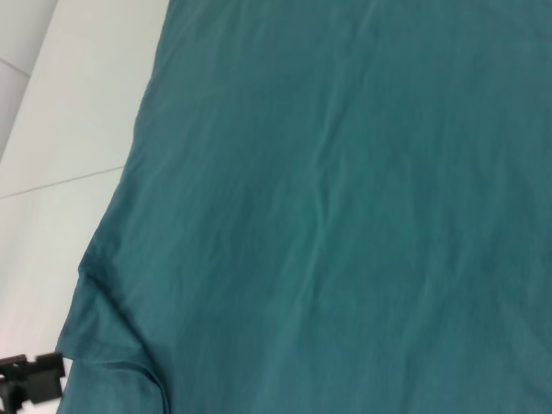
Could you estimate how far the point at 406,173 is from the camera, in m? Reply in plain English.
The point at 406,173 appears at a camera distance of 0.356 meters.
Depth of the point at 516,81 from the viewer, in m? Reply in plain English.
Seen from the camera, the point at 516,81 lies at a depth of 0.332 meters.
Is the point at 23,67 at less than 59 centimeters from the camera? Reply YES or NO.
NO
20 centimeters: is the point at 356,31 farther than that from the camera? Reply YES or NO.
YES
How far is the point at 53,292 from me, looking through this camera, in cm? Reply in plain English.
The point at 53,292 is at a depth of 57.9 centimeters.
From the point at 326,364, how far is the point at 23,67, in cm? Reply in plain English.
Measured point to point, the point at 326,364 and the point at 23,67 are 77.0 centimeters apart.
